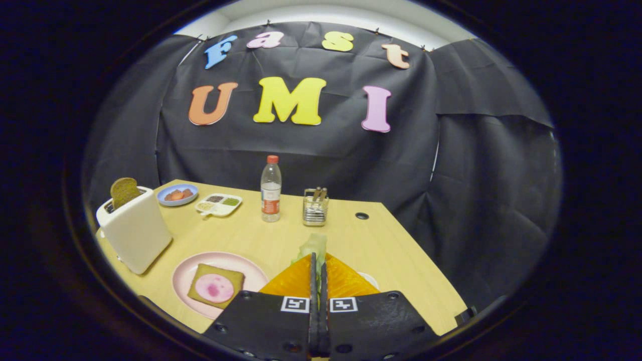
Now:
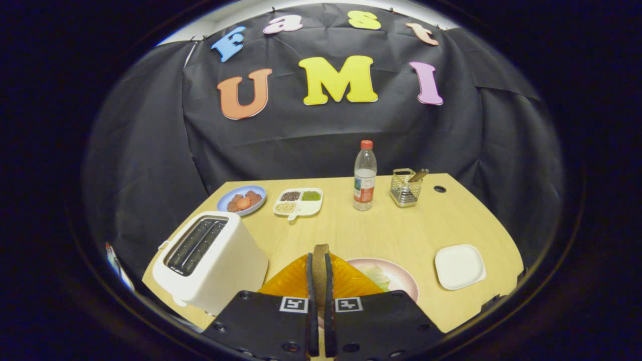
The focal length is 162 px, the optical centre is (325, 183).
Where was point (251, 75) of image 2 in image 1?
[220, 86]
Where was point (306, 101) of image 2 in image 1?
[255, 118]
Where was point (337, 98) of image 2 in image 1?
[282, 118]
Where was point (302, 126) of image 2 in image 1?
[246, 140]
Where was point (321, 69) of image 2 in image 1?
[276, 89]
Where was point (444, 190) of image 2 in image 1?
[366, 218]
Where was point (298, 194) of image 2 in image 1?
[221, 198]
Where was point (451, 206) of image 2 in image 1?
[367, 233]
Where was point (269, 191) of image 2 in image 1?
[202, 192]
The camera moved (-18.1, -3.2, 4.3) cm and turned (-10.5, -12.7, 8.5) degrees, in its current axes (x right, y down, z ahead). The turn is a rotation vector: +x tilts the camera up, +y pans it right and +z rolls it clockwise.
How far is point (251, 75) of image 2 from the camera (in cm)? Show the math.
Match in image 1: (220, 86)
Lens distortion: too large to triangulate
Depth ≈ 59.1 cm
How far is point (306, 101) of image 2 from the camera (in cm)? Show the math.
Match in image 1: (255, 118)
Lens distortion: too large to triangulate
Depth ≈ 68.6 cm
